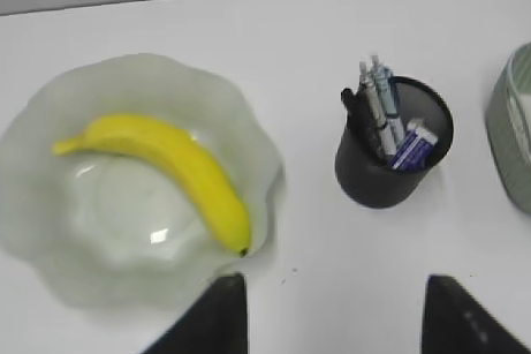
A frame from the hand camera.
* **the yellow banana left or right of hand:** left
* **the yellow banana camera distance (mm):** 469
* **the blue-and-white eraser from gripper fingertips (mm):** 337
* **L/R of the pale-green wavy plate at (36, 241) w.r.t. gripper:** left
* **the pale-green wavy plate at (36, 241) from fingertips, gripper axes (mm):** 225 left; 138 down; 286 forward
